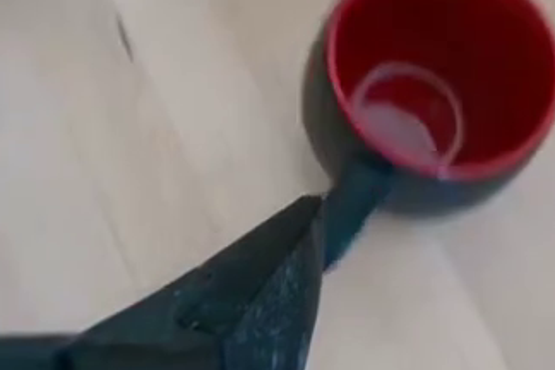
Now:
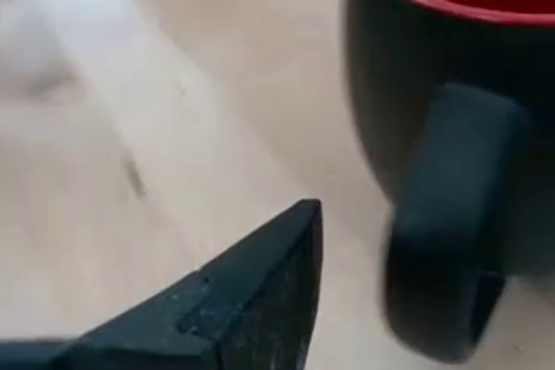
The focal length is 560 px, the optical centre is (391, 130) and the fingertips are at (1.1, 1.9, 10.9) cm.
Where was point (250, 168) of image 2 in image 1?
[217, 57]
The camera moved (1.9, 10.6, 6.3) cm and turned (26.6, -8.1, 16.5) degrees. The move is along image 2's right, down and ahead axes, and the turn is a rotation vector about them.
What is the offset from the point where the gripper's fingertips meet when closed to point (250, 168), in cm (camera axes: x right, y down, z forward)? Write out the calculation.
Same point in image 1: (217, 57)
Lens distortion: small
With the camera's turn undone = (217, 57) rotated by (-26.6, 8.1, -16.5) degrees = (317, 364)
Disparity in y = 364 - 168 = 196 px
Pixels from centre = 364 - 130 = 234 px
Depth = (focal length · move down - pixels from centre · move ahead) / disparity = (560 · 10.6 - 234 · 6.3) / 196 = (5936 - 1474.2) / 196 = 4461.8 / 196 = 22.8 cm
Right of the camera = (x - centre x) · depth / focal length = (250 - 391) · 22.8 / 560 = -5.7 cm
Down from the camera = (y - centre y) · depth / focal length = (168 - 130) · 22.8 / 560 = 1.5 cm
Offset = (right, down, depth) - fingertips = (-5.7, 1.5, 22.8) - (1.1, 1.9, 10.9) = (-6.8, -0.4, 11.9) cm
Would closing now pinch that exact spot? no
